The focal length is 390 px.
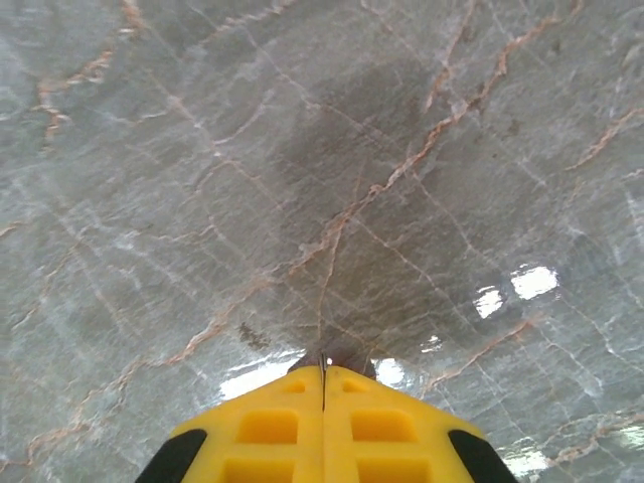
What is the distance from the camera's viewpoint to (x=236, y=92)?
0.087 m

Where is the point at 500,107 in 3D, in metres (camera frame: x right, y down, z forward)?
(0.036, -0.027, 0.081)

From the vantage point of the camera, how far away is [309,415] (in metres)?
0.069

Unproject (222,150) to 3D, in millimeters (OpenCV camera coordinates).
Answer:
(-24, -20, 91)

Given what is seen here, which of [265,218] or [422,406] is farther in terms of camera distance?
[265,218]

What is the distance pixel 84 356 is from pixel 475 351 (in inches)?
4.31

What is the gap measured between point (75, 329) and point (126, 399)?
0.084ft

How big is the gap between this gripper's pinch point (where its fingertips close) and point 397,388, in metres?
0.022

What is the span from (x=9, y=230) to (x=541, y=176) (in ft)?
0.439

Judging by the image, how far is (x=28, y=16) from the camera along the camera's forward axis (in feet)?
0.288

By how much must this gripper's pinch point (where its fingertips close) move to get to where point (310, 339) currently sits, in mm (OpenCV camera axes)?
(-4, -9, 9)

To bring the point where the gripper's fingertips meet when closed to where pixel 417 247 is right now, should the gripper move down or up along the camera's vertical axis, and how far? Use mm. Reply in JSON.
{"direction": "up", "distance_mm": 33}

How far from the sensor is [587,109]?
7.9 centimetres

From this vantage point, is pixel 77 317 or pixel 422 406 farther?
pixel 77 317

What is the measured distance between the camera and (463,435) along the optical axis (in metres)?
0.062

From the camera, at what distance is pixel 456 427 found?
6.4cm

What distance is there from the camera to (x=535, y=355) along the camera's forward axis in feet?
0.315

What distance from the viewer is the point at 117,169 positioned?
3.77 inches

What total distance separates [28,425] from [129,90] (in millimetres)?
112

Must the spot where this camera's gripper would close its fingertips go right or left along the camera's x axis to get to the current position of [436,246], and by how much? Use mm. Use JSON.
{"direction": "right", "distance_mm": 25}

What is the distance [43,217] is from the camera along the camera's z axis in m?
0.102

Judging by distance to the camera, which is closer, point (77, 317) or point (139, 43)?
point (139, 43)

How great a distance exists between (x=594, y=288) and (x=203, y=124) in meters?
0.097

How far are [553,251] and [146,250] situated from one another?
0.099m

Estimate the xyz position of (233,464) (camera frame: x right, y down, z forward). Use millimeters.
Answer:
(-14, 34, 59)
